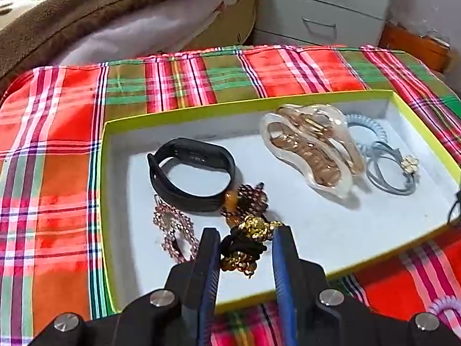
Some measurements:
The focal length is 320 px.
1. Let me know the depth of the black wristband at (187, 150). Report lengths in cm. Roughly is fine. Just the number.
24
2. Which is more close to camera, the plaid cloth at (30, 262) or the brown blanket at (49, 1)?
plaid cloth
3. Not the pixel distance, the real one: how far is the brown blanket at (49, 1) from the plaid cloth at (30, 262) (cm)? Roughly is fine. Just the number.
43
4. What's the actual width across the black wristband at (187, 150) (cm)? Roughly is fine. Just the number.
6
